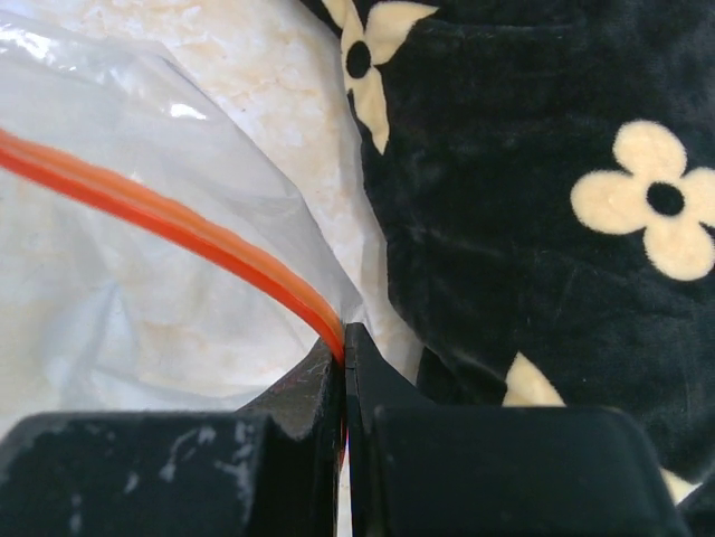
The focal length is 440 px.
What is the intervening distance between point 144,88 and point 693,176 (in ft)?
1.327

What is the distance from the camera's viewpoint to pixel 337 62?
436 millimetres

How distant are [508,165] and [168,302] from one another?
0.878 feet

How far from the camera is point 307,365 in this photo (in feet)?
0.340

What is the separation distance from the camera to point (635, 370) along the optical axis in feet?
0.879

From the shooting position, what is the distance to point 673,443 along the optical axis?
0.266 metres

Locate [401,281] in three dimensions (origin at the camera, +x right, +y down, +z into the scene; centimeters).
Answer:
(3.7, 0.8, 36.6)

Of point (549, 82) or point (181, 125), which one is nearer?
point (549, 82)

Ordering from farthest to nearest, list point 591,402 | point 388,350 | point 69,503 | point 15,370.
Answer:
point 388,350 → point 15,370 → point 591,402 → point 69,503

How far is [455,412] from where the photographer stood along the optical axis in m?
0.034

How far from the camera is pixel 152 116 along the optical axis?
352mm

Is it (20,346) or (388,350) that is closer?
(20,346)

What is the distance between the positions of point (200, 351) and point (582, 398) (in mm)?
275

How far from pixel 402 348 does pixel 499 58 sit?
0.254 m

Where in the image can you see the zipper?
(168, 207)

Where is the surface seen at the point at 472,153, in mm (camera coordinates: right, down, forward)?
(81, -83, 309)

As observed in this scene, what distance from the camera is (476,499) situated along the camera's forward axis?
0.030 m

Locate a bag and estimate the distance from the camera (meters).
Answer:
(134, 257), 0.329 meters

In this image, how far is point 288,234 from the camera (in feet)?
1.234
